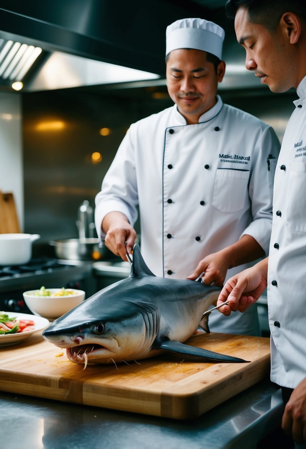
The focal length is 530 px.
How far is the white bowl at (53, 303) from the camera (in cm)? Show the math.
Opposite edges: (22, 294), (84, 299)
Actual span ≈ 22.0 cm
Span in the image = √((84 − 22)² + (299 − 294)²) = 62 px
Depth = focal length × actual span ÷ span in the image = 530 × 22.0 ÷ 62 = 188.1 cm
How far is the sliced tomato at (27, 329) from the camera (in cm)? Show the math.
Opposite edges: (18, 330), (34, 327)
Actual span ≈ 5.0 cm
Span in the image = √((34 − 18)² + (330 − 327)²) = 16 px
Depth = focal length × actual span ÷ span in the image = 530 × 5.0 ÷ 16 = 165.6 cm
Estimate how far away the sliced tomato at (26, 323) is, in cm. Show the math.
Opposite edges: (19, 322), (34, 322)
Actual span ≈ 4.8 cm
Span in the image = 34 − 19 = 15 px
Depth = focal length × actual span ÷ span in the image = 530 × 4.8 ÷ 15 = 169.6 cm
